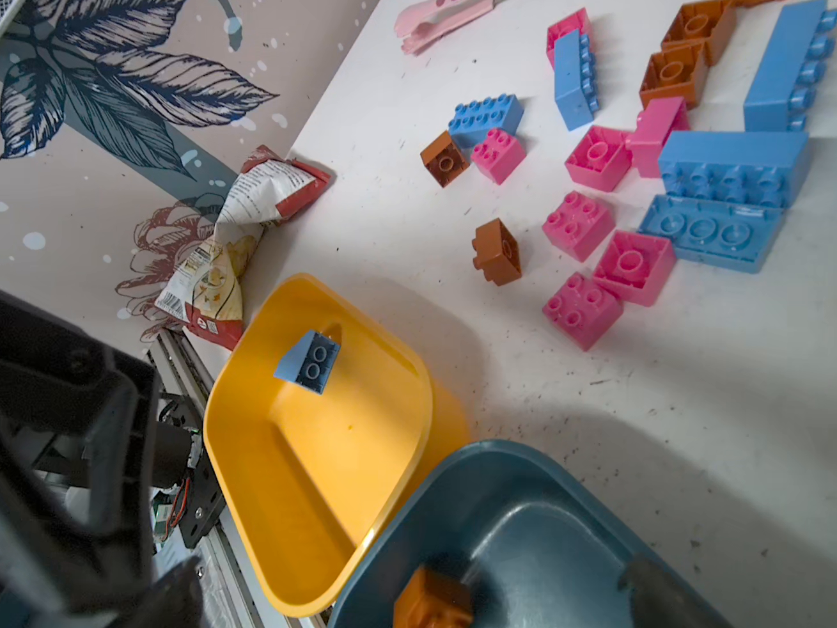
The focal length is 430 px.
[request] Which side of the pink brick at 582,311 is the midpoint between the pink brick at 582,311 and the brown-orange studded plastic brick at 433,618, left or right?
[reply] left
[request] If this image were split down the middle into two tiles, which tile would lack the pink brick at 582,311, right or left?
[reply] left
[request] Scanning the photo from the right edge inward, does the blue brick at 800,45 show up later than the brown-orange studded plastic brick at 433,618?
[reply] no
